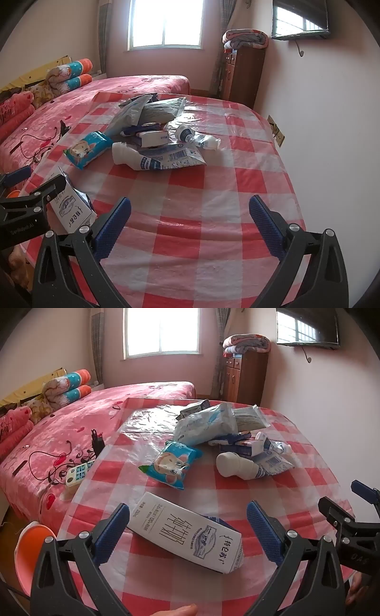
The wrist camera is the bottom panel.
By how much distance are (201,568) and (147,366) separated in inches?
113.13

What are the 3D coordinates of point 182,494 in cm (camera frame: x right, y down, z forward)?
(-0.9, 4.9, 21.7)

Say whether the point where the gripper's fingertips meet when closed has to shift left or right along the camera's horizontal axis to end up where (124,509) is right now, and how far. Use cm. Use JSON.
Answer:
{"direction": "left", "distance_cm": 4.9}

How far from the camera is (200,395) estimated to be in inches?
98.05

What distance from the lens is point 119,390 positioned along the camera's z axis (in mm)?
1354

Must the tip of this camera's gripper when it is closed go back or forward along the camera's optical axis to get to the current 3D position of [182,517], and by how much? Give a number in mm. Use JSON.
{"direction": "forward", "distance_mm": 26}

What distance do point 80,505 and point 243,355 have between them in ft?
5.49

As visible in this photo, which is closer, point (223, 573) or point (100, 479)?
point (223, 573)

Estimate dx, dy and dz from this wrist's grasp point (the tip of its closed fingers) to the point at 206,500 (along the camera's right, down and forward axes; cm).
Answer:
(2.8, 2.1, 8.0)

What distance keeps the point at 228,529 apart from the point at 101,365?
10.596 ft

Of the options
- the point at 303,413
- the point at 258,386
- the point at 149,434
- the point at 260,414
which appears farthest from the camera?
the point at 258,386

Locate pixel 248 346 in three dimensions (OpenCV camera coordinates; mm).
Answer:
(598, -1160, 1014)

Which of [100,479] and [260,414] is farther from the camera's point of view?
[260,414]

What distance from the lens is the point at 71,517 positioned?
16.8 cm

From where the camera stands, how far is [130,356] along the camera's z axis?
2079 mm

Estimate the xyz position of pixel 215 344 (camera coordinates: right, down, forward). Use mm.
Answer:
(461, -2034, 1847)

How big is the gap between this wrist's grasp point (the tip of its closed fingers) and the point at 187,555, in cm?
6.1

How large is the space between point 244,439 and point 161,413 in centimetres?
28.9

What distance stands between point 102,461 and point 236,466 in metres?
0.26

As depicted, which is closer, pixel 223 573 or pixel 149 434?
pixel 223 573

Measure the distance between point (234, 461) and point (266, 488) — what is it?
80mm

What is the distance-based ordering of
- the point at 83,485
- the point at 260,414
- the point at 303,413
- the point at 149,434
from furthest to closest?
the point at 303,413
the point at 149,434
the point at 260,414
the point at 83,485

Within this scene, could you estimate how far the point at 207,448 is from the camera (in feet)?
1.00

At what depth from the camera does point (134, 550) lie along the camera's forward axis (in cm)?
14.9

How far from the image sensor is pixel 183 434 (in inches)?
11.56

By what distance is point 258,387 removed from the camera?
4.425ft

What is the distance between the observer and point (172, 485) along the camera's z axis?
20.8 centimetres
